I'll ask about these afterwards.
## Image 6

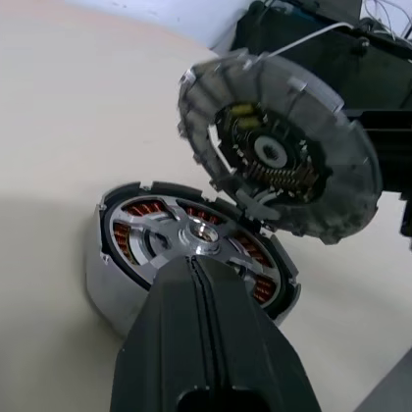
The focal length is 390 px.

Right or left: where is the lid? right
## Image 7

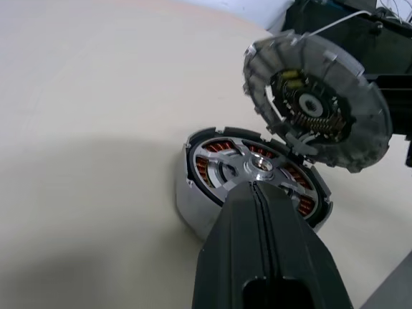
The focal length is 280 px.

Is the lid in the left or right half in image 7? right
